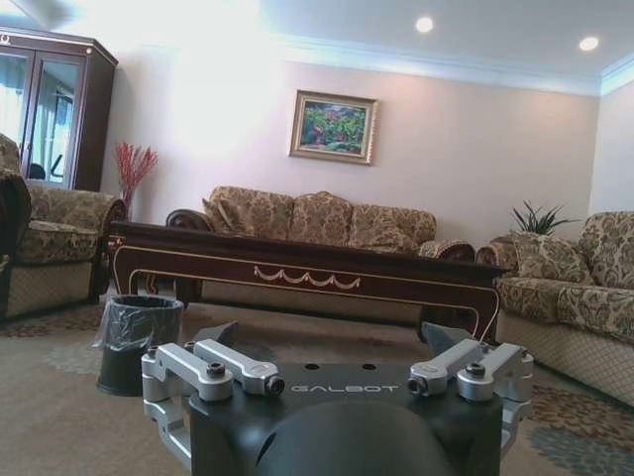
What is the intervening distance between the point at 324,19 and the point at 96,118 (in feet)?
7.415

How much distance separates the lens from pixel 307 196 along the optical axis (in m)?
3.548

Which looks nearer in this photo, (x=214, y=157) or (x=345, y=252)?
(x=345, y=252)

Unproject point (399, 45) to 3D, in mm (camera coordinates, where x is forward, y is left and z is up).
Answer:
(3708, -840, 1881)

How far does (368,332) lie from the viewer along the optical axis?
8.045 feet

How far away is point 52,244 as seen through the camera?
1.792 m

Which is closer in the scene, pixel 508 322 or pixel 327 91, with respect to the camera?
pixel 508 322

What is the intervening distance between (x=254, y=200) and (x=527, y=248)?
2168 mm

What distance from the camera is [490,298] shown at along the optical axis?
1665 mm

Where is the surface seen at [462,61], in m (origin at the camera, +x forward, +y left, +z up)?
(3.785, -1.472, 1.757)

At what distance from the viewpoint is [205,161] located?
375.3cm

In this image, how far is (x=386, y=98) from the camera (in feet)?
12.420

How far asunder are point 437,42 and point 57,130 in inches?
139.66

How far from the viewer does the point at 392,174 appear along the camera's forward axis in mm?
3757

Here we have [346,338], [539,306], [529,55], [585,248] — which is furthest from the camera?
[529,55]

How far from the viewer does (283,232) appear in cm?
337.3

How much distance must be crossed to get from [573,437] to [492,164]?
306.8 centimetres

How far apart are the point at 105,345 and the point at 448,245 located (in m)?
2.342

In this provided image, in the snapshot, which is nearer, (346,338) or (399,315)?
(346,338)

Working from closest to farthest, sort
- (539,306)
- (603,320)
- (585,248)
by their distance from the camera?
(603,320) → (539,306) → (585,248)

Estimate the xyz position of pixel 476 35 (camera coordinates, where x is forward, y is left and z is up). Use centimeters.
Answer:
(341.1, -146.1, 182.4)

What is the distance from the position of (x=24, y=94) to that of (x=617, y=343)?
4.450m

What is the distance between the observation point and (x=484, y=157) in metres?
3.765
